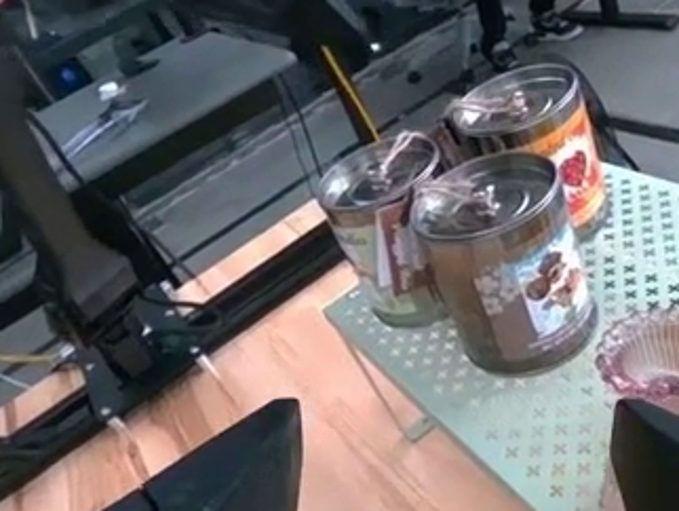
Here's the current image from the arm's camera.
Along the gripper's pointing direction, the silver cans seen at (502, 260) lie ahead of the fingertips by 8.0 inches.
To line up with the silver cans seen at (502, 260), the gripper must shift right.
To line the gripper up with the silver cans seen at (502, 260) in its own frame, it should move 1.3 inches right and 1.4 inches down.
